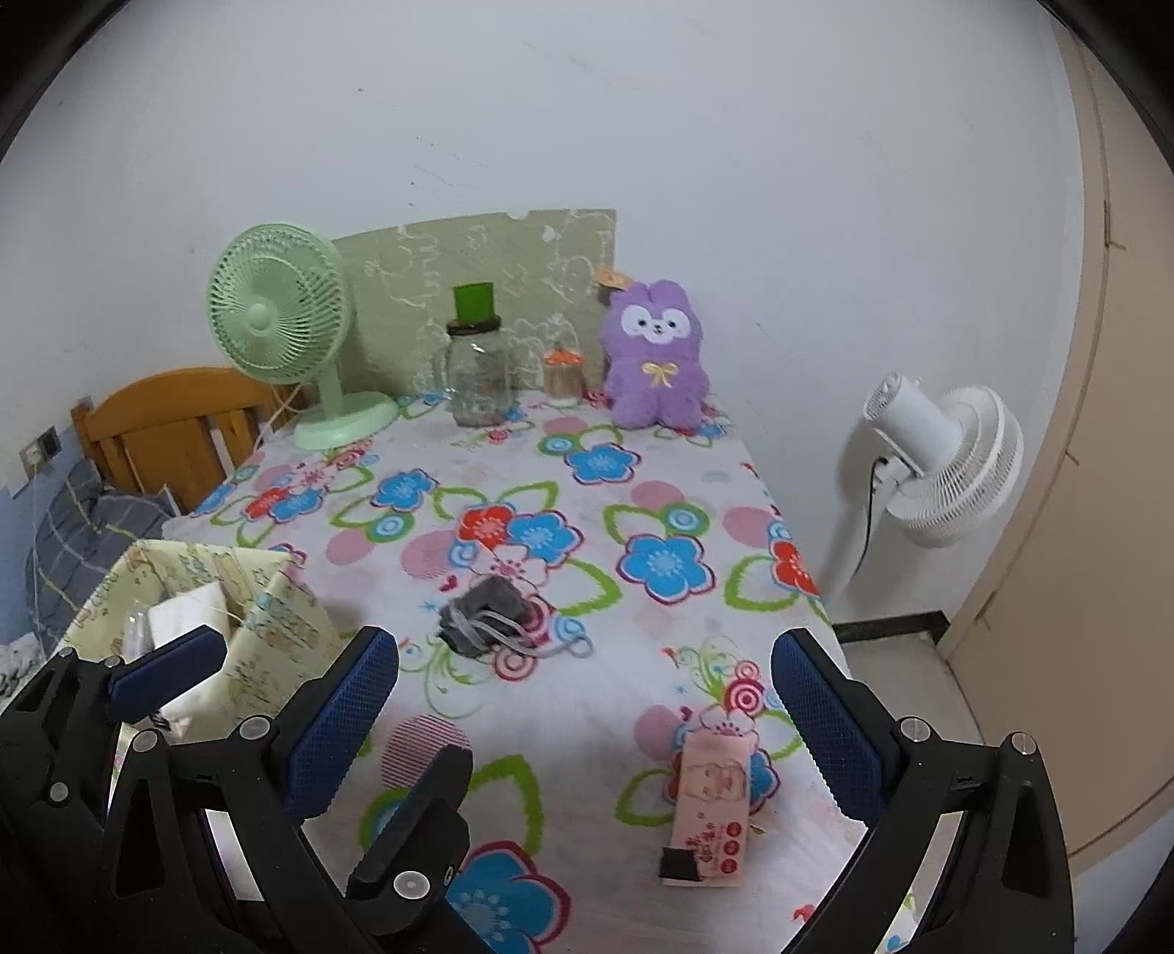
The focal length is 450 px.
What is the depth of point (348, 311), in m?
0.457
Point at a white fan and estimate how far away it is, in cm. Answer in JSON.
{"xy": [947, 456], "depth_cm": 51.2}
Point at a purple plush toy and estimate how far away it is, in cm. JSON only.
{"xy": [657, 357], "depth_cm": 54.3}
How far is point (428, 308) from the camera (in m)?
0.627
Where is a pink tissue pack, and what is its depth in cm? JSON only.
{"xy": [716, 808], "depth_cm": 19.1}
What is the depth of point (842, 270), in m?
0.563
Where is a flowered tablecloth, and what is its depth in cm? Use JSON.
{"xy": [661, 470], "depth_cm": 48.5}
